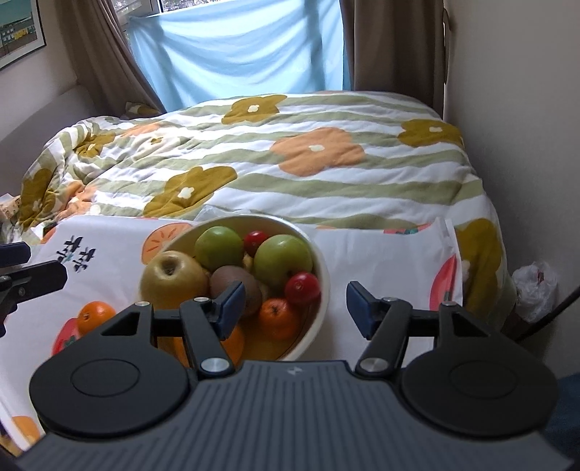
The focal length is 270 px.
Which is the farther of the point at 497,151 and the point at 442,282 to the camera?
the point at 497,151

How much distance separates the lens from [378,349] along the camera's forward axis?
0.065 metres

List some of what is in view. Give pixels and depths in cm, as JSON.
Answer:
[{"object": "bowl", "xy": [319, 268], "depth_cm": 25.1}, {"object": "red tomato", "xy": [302, 288], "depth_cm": 22.5}]

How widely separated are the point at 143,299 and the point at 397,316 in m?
0.239

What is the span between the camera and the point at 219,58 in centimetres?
133.9

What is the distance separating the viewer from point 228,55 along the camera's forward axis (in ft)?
4.333

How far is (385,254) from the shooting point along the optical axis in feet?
0.961

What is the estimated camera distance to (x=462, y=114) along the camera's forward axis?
0.947 meters

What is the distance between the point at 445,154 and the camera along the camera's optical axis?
2.219ft

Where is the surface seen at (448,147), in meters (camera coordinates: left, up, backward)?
(-0.465, 0.231, -0.696)

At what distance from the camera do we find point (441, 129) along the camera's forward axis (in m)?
0.798

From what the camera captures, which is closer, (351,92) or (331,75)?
(351,92)

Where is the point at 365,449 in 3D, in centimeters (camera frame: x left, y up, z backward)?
(-1.2, -3.9, -3.3)

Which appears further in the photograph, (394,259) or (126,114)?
(126,114)

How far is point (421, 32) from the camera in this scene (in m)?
0.942

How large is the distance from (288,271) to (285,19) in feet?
4.811

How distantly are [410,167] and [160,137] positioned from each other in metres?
1.016

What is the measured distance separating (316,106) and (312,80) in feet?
1.663
